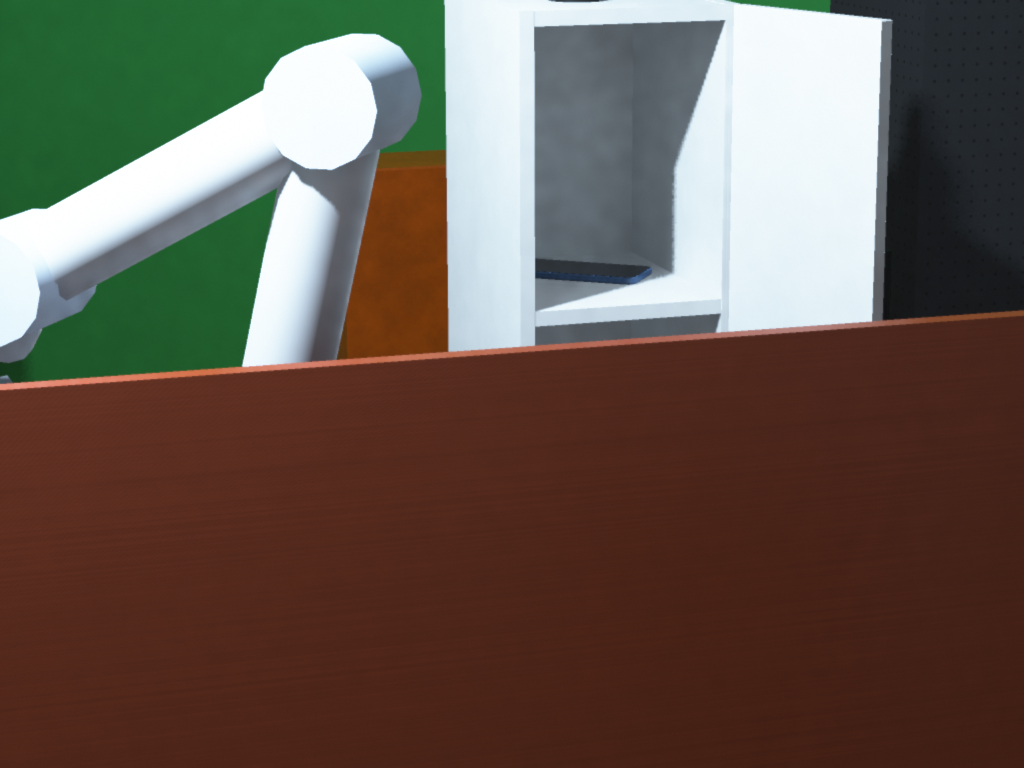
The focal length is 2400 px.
<question>Less than 1 m between the lens and the phone near x=590, y=271? Yes or no?</question>
<answer>No</answer>
<question>Less than 4 m between the lens and pixel x=799, y=102? Yes or no?</question>
<answer>Yes</answer>
<question>Less than 7 m between the lens and pixel x=556, y=139? Yes or no?</question>
<answer>Yes</answer>
<question>Less than 1 m between the lens and pixel x=820, y=29? Yes or no?</question>
<answer>No</answer>
<question>Less than 5 m between the lens and pixel x=304, y=711? Yes or no?</question>
<answer>Yes</answer>
